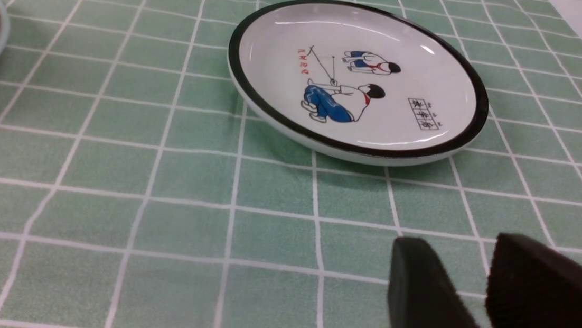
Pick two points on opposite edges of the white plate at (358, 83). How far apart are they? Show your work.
Actual span ≈ 18.8 cm
Opposite edges: (229, 45), (484, 121)
Span in pixels = sqrt((484 - 229)^2 + (121 - 45)^2) = 266 px
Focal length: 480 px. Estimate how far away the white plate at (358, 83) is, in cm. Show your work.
Distance = focal length * actual span / span in pixels = 480 * 18.8 / 266 = 33.9 cm
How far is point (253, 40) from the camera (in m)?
0.366
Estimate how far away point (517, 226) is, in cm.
29.8
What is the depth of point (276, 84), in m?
0.350
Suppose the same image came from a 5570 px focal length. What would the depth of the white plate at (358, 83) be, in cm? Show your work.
Distance = focal length * actual span / span in pixels = 5570 * 18.8 / 266 = 393.7 cm
